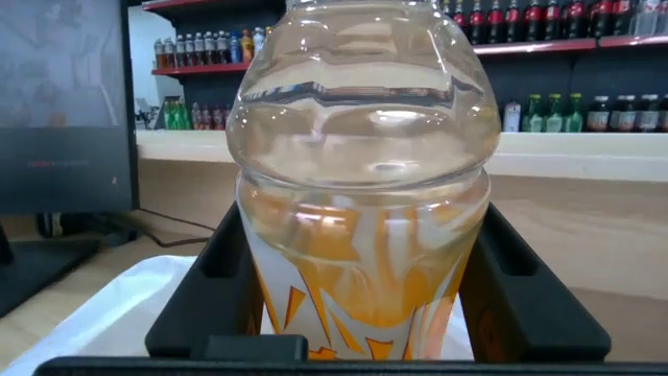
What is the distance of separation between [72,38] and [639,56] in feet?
6.832

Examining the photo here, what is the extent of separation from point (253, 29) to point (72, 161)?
6.136ft

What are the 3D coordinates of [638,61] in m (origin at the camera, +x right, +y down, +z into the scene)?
(1.391, -0.578, 1.532)

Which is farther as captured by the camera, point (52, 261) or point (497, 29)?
point (497, 29)

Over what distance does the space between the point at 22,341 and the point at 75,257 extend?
0.571 ft

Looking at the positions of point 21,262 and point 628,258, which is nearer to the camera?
point 628,258

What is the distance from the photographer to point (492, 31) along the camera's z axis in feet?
5.384

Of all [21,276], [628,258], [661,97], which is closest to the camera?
[628,258]

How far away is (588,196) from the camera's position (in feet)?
1.180

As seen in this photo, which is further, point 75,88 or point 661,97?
point 661,97

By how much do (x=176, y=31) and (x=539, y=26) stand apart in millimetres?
2110

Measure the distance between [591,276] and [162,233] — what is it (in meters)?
0.604

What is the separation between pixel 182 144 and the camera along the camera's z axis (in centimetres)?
42.9

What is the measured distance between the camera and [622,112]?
5.098 feet

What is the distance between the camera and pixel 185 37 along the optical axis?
2.082 meters

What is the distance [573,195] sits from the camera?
36.6cm

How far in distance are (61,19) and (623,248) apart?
0.704m

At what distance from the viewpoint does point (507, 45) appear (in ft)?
5.230

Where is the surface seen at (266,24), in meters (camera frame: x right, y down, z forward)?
(-0.393, -0.972, 2.010)

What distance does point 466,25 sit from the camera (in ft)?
5.443

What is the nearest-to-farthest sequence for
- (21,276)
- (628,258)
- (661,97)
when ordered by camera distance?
(628,258) → (21,276) → (661,97)

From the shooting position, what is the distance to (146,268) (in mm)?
196

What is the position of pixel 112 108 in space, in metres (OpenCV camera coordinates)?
(-0.267, -0.097, 0.407)
